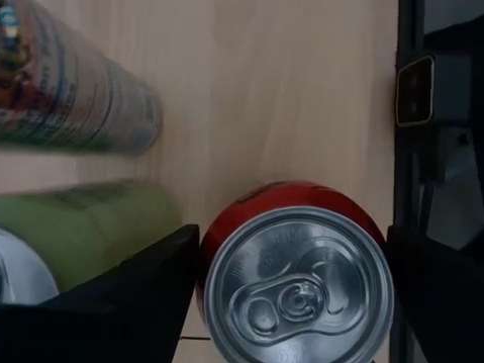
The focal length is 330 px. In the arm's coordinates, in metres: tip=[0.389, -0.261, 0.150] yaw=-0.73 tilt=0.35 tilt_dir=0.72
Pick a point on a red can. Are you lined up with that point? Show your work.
Red can: at (292, 283)
Where the gripper would land: (295, 242)
Error right in the picture ≈ -0.002 m
Error up in the picture ≈ -0.010 m
Picture right, in the arm's axes = (cos(yaw), sin(yaw)) = (cos(-0.73), sin(-0.73)) = (0.745, -0.667)
Picture up, in the arm's axes = (-sin(yaw), cos(yaw)) = (0.667, 0.745)
Move = error right × picture right + error up × picture up = -0.002 × (0.745, -0.667) + (-0.010) × (0.667, 0.745) = (-0.008, -0.006) m
Goal = tip + move = (0.389, -0.261) + (-0.008, -0.006) = (0.381, -0.267) m
Length of the move = √((-0.008)² + (-0.006)²) = 0.010 m
Lined up (within 0.02 m)? 0.010 < 0.02, so yes
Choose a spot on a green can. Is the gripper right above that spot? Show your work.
Green can: at (72, 218)
Where the gripper would land: (295, 242)
Error right in the picture ≈ -0.073 m
Error up in the picture ≈ 0.008 m
Picture right, in the arm's axes = (cos(yaw), sin(yaw)) = (cos(-0.73), sin(-0.73)) = (0.745, -0.667)
Picture up, in the arm's axes = (-sin(yaw), cos(yaw)) = (0.667, 0.745)
Move = error right × picture right + error up × picture up = -0.073 × (0.745, -0.667) + 0.008 × (0.667, 0.745) = (-0.049, 0.055) m
Goal = tip + move = (0.389, -0.261) + (-0.049, 0.055) = (0.340, -0.206) m
Length of the move = √((-0.049)² + 0.055²) = 0.074 m
Lined up (within 0.02 m)? 0.074 ≥ 0.02, so no
